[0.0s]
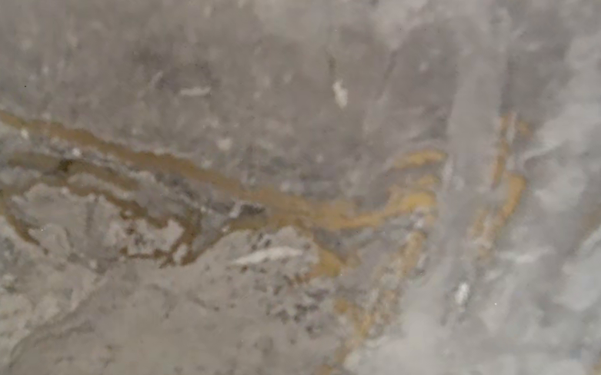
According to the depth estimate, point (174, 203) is 7.6 cm from the camera.
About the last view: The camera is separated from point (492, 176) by 8.9 cm.
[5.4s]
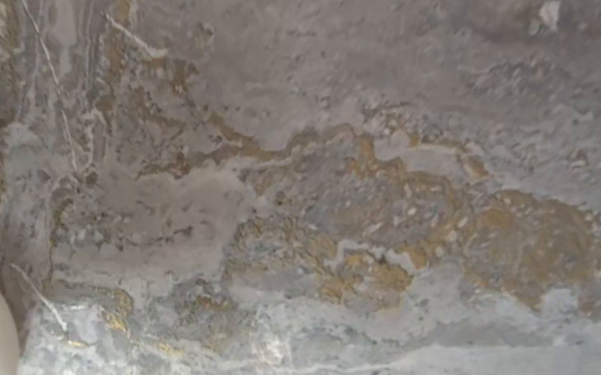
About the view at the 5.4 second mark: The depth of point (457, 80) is 15.0 cm.
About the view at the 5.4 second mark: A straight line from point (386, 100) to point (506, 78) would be 3.0 cm long.
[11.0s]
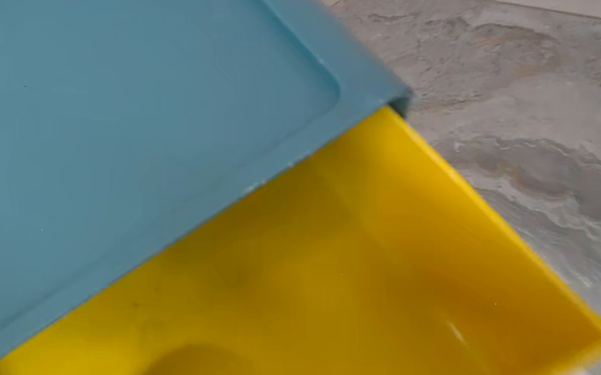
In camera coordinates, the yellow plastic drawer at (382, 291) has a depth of 17.2 cm.
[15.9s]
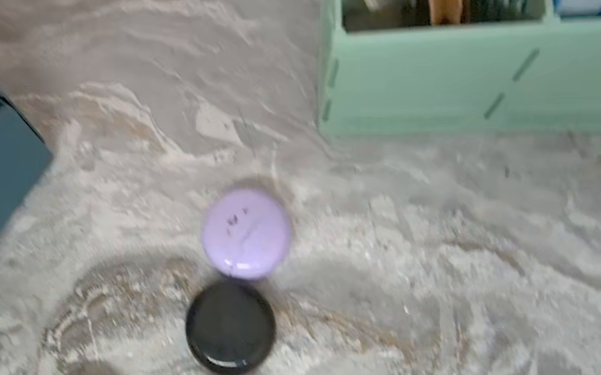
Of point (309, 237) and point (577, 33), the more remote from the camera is point (309, 237).
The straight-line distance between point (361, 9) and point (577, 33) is 9.5 cm.
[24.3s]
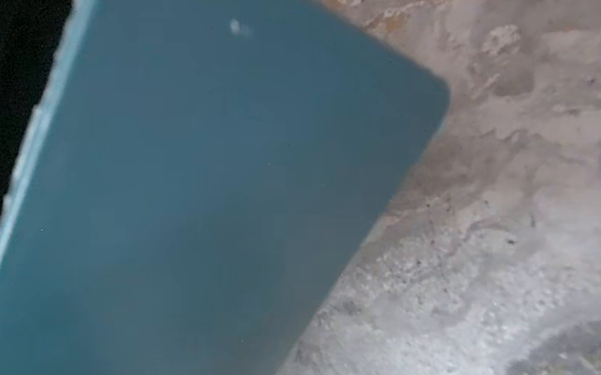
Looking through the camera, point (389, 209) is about 19.2 cm away.
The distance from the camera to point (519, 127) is 17.3 cm.
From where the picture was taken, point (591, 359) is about 15.5 cm away.
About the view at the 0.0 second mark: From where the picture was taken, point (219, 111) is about 7.5 cm away.
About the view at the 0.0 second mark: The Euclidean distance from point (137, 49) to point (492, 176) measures 5.5 cm.
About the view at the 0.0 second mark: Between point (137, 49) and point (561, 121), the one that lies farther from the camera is point (561, 121).
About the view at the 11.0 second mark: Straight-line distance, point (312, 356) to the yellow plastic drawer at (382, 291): 2.8 cm.
